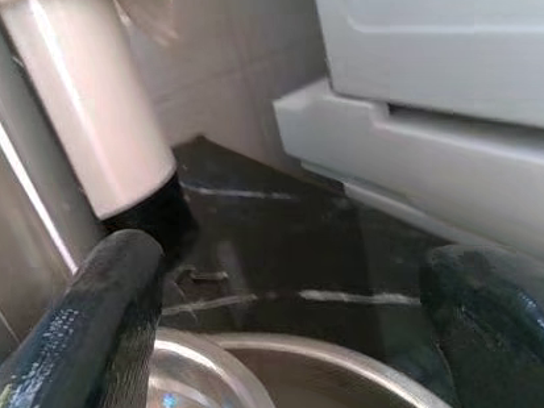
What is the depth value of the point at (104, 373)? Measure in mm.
59 millimeters
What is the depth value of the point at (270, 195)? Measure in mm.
388 millimeters
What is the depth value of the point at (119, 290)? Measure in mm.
71 millimeters
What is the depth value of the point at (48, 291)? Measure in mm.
217 millimeters
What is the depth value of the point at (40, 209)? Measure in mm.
209 millimeters
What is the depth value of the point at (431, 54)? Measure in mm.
325 millimeters
